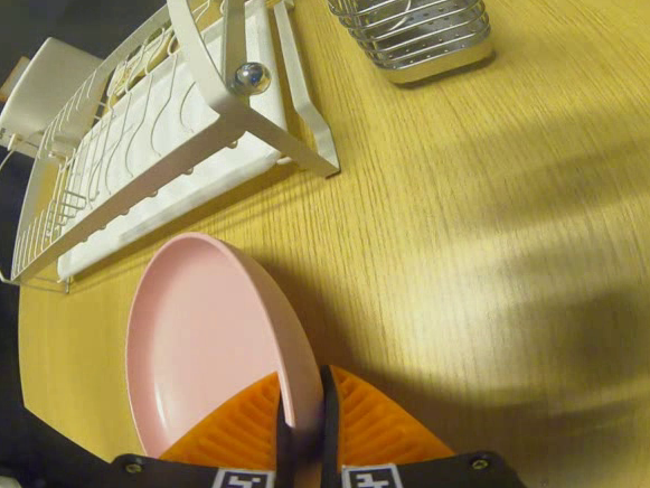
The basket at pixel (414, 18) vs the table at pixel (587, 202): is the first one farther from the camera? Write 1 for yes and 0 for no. 1
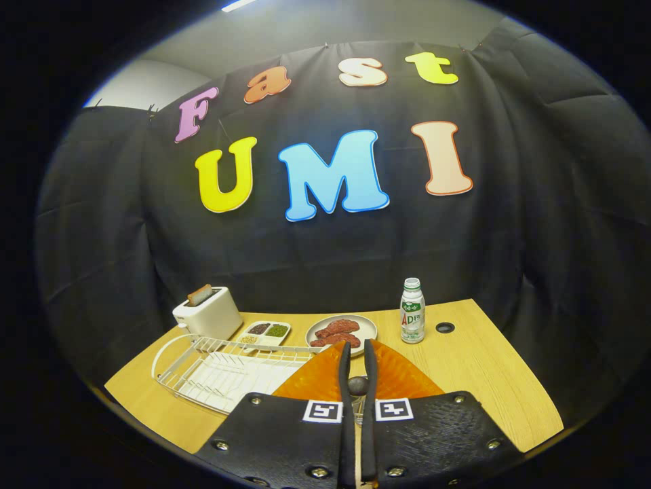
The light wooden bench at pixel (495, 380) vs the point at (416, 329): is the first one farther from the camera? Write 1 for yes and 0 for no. 0
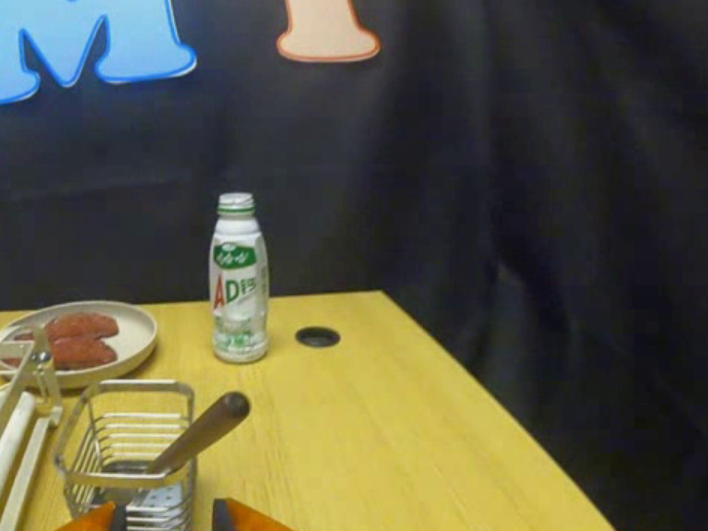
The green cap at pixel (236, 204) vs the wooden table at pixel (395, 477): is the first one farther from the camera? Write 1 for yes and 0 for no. 1
